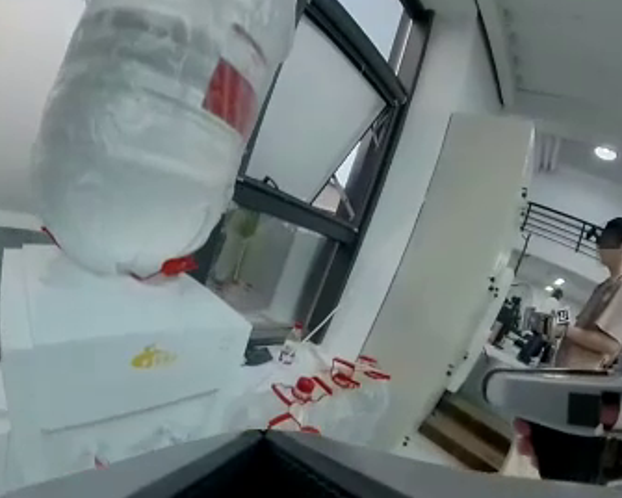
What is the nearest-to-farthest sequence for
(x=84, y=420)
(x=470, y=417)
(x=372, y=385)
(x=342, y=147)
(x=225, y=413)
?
1. (x=84, y=420)
2. (x=225, y=413)
3. (x=372, y=385)
4. (x=342, y=147)
5. (x=470, y=417)

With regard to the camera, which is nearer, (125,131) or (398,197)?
(125,131)

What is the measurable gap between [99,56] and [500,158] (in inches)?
59.44

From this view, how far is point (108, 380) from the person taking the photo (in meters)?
0.179

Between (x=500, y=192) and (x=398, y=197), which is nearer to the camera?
(x=500, y=192)

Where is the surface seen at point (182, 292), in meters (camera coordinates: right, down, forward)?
(-0.149, 0.049, 0.304)

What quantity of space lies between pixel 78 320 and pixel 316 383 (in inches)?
34.86

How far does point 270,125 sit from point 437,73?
1105 mm

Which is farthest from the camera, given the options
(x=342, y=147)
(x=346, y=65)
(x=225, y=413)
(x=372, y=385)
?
(x=342, y=147)

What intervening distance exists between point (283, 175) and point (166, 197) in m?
1.073

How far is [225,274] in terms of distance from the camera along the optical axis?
1142mm

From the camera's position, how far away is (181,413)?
10.46 inches

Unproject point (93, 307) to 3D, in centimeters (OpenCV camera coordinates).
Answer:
(-18.6, 4.5, 19.5)

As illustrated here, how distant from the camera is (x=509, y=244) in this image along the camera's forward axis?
51.61 inches

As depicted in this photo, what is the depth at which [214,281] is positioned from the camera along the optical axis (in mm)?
1110

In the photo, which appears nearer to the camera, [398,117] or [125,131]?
[125,131]

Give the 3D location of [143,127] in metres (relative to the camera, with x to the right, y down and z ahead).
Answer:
(-0.131, -0.104, 0.201)

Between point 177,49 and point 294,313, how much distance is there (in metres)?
1.533

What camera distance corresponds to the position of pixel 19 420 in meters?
0.118

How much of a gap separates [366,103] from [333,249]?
32.12 inches

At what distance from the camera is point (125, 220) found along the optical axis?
222 mm

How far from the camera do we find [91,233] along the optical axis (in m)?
0.209

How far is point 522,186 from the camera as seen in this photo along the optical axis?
116.2cm
